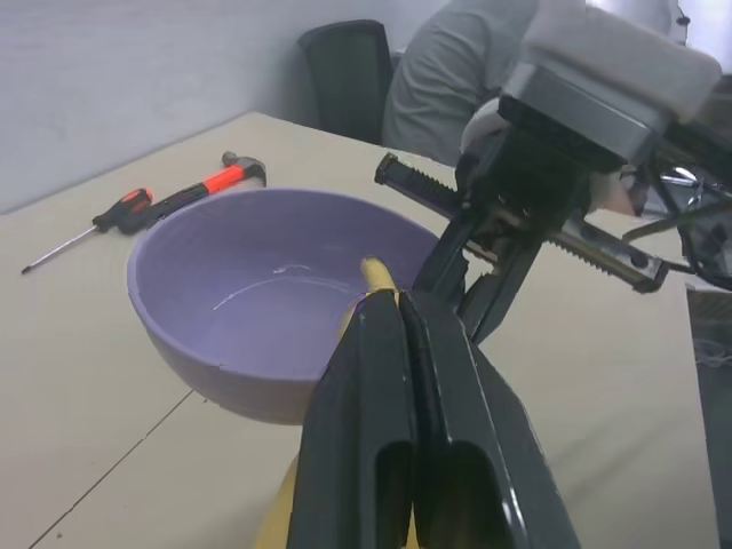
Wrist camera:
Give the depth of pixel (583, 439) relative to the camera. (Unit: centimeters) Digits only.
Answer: 34.8
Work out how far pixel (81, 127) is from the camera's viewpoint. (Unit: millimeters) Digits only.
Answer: 566
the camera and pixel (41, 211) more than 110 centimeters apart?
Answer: nope
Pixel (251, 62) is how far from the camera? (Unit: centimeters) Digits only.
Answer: 79.3
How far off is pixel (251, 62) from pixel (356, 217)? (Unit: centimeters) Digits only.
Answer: 70.5
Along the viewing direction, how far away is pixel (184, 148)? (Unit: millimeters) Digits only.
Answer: 725
